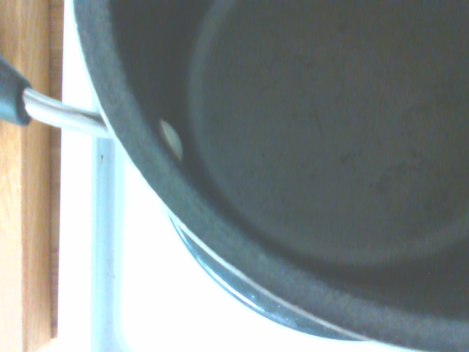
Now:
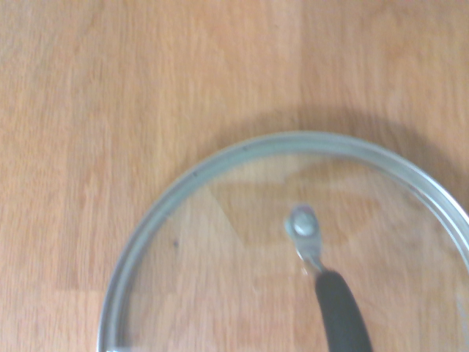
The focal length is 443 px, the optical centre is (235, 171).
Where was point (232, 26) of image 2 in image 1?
out of view
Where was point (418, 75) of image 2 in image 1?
out of view
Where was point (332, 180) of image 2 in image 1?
out of view
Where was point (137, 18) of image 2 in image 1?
out of view
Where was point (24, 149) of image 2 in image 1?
out of view
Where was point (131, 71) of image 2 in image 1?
out of view
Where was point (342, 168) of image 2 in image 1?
out of view
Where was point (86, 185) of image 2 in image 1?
out of view
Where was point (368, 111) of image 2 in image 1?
out of view
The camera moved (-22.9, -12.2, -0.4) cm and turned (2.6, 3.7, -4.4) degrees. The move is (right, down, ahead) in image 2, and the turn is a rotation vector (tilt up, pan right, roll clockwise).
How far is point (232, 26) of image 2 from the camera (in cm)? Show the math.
Same point in image 1: out of view, so can't triangulate
Estimated depth ≈ 20.3 cm
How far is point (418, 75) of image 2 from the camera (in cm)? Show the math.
Same point in image 1: out of view, so can't triangulate
Estimated depth ≈ 20.4 cm
